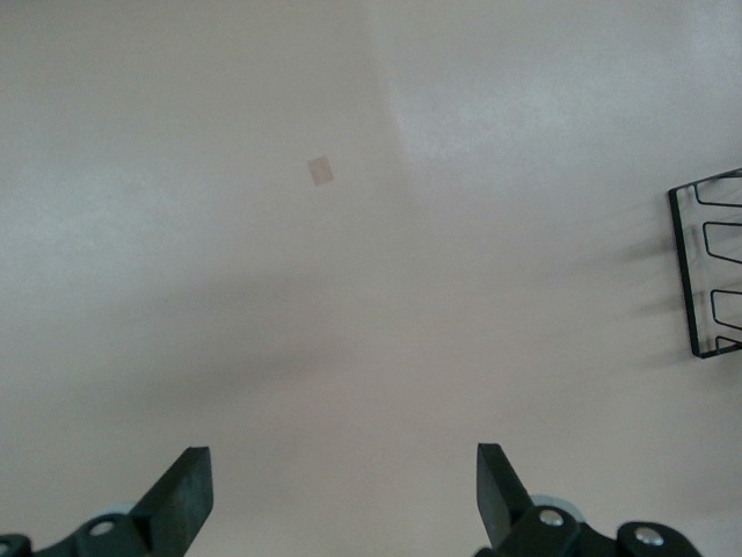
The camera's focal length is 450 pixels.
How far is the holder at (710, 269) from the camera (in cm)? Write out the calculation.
Actual size: about 22.9 cm
Opposite edges: (704, 179), (704, 357)
Apparent size = 357 - 179 = 178 px
Depth = focal length * actual size / apparent size = 450 * 22.9 / 178 = 57.9 cm
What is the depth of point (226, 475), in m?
0.61
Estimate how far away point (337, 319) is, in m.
0.57
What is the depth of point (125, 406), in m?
0.59
